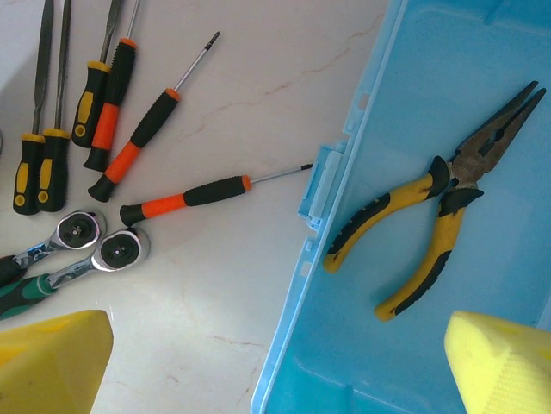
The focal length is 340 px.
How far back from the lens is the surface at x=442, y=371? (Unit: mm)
~212 millimeters.
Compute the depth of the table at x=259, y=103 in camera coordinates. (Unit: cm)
~22.8 centimeters.
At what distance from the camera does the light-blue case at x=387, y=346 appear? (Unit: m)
~0.217 meters.
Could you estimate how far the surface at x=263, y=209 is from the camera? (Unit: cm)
~23.1 centimeters.
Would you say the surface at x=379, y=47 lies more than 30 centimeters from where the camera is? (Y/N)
N.
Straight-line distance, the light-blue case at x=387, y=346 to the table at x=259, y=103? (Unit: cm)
~18.0 centimeters.
